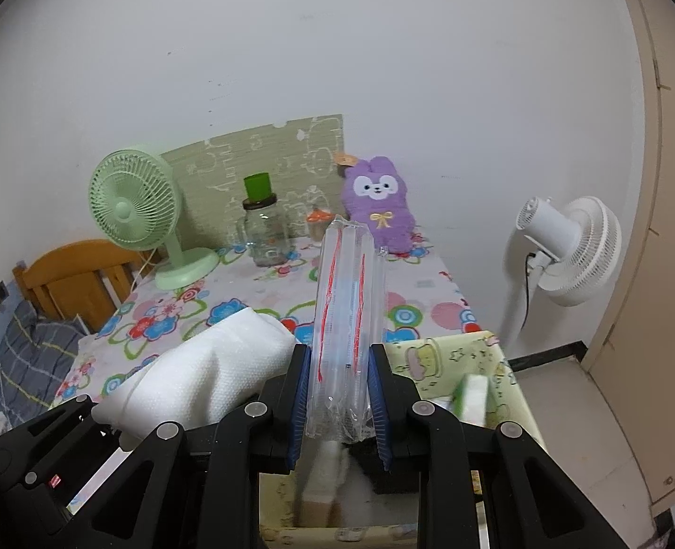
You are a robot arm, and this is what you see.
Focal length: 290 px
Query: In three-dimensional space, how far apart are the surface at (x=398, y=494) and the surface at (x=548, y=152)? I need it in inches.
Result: 32.6 inches.
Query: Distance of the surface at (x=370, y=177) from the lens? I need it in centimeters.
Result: 57.6 centimeters.
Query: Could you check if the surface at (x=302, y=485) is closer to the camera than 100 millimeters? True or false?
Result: False.
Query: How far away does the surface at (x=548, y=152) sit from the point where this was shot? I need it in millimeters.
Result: 581 millimeters.
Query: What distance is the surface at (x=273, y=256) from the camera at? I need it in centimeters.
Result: 57.9 centimeters.
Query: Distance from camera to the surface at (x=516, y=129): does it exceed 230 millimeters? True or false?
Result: True.
